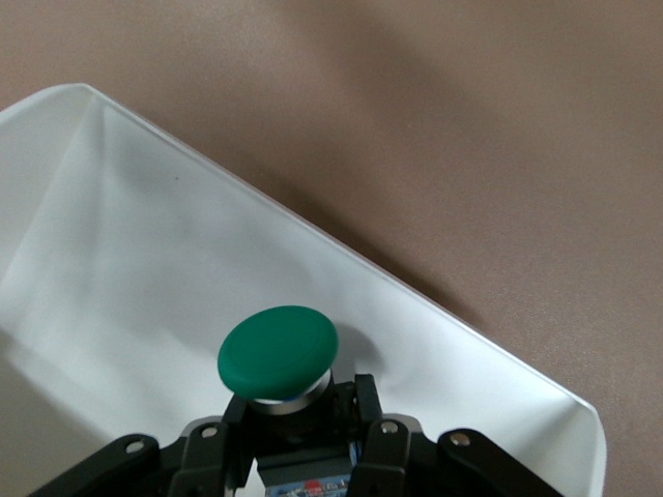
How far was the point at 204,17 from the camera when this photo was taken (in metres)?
0.252

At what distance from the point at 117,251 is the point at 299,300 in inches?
3.64

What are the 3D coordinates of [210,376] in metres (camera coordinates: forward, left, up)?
(0.193, 0.059, -0.061)

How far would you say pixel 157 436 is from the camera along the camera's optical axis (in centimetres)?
19.6

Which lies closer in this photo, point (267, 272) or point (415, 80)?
point (267, 272)

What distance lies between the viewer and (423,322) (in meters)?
0.171

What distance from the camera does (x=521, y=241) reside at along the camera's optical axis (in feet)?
0.760

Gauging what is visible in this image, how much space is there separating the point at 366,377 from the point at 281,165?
0.481 feet

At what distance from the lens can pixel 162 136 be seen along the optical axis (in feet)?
0.596

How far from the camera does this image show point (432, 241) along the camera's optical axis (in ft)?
0.786

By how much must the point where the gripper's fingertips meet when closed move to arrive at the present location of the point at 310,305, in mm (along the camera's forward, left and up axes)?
(17, 0, 35)

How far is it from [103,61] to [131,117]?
122mm

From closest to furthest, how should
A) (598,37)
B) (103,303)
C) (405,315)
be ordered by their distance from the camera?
1. (405,315)
2. (103,303)
3. (598,37)

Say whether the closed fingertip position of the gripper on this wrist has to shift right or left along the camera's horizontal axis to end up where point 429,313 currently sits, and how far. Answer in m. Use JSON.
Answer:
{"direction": "right", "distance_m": 0.051}

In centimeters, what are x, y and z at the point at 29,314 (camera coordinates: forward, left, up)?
(19.6, 15.0, -3.2)

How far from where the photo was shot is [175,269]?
7.49 inches

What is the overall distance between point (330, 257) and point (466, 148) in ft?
0.380

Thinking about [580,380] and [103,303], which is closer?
[103,303]

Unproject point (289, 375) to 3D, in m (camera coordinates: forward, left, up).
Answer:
(0.120, 0.013, -0.037)

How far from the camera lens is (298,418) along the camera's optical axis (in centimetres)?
12.5

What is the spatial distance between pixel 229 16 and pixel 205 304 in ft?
0.601

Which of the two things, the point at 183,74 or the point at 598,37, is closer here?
the point at 598,37

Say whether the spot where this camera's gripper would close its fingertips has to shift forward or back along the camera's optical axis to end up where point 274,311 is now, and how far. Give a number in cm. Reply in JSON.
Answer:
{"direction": "back", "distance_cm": 2.2}

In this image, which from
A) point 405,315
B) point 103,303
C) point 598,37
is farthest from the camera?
point 598,37

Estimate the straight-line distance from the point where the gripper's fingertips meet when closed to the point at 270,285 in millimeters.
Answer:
51

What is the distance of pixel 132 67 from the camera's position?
0.262 m

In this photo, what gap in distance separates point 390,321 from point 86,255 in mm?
149
